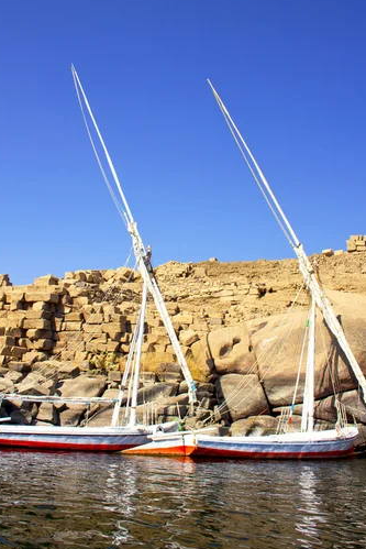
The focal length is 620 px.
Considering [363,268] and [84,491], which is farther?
[363,268]

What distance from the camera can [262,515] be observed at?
35.9 feet

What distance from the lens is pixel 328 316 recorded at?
79.5 feet

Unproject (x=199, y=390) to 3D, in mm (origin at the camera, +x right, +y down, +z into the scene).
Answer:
(663, 4663, 25301)

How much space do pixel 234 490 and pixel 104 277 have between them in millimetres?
30376

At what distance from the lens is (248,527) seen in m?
9.91

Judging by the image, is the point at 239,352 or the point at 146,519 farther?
the point at 239,352

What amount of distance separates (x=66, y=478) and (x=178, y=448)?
6.44 meters

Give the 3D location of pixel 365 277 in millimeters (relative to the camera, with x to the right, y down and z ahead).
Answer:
(12278, 225, 42266)

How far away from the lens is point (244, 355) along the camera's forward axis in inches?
1021

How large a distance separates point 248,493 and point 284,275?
3552cm

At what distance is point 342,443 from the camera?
2162cm

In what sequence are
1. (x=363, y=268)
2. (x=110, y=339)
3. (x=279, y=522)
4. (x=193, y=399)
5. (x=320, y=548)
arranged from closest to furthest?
1. (x=320, y=548)
2. (x=279, y=522)
3. (x=193, y=399)
4. (x=110, y=339)
5. (x=363, y=268)

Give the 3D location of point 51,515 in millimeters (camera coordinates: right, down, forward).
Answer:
(-2129, 3884, 10098)

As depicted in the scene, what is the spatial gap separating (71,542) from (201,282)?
39.2 m

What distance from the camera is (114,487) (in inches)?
522

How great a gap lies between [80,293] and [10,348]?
481 centimetres

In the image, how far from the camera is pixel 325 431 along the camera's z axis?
72.6ft

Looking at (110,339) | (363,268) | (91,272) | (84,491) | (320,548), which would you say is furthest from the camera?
(363,268)

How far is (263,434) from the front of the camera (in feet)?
78.7

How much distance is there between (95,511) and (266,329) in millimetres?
17060

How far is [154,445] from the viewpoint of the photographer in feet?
67.9

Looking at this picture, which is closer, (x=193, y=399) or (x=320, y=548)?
(x=320, y=548)
